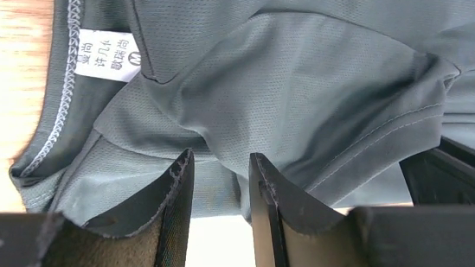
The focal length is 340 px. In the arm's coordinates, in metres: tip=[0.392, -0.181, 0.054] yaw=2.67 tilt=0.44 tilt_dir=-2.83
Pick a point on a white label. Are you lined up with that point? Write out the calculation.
White label: at (107, 53)
Spot straight below the gripper: (214, 139)
Gap right in the picture ~ -0.040 m
Gap up in the picture ~ 0.039 m
Picture right, in the arm's axes = (cos(yaw), sin(yaw)) = (cos(2.67), sin(2.67)) = (-0.891, 0.454)
Picture up, in the arm's axes = (-sin(yaw), cos(yaw)) = (-0.454, -0.891)
Move = gap right * picture right + gap up * picture up = -0.040 * (-0.891, 0.454) + 0.039 * (-0.454, -0.891) = (0.018, -0.053) m
Target = tip + move = (0.392, -0.181) + (0.018, -0.053) = (0.410, -0.234) m
Distance to move = sqrt(0.018**2 + (-0.053)**2) = 0.056 m
Lined up (within 0.02 m)? 0.056 >= 0.02, so no
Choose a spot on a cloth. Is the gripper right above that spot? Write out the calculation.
Cloth: at (325, 39)
Spot straight below the gripper: (214, 139)
Gap right in the picture ~ 0.063 m
Gap up in the picture ~ 0.037 m
Picture right, in the arm's axes = (cos(yaw), sin(yaw)) = (cos(2.67), sin(2.67)) = (-0.891, 0.454)
Picture up, in the arm's axes = (-sin(yaw), cos(yaw)) = (-0.454, -0.891)
Move = gap right * picture right + gap up * picture up = 0.063 * (-0.891, 0.454) + 0.037 * (-0.454, -0.891) = (-0.073, -0.004) m
Target = tip + move = (0.392, -0.181) + (-0.073, -0.004) = (0.319, -0.185) m
Distance to move = sqrt((-0.073)**2 + (-0.004)**2) = 0.073 m
Lined up (within 0.02 m)? 0.073 >= 0.02, so no
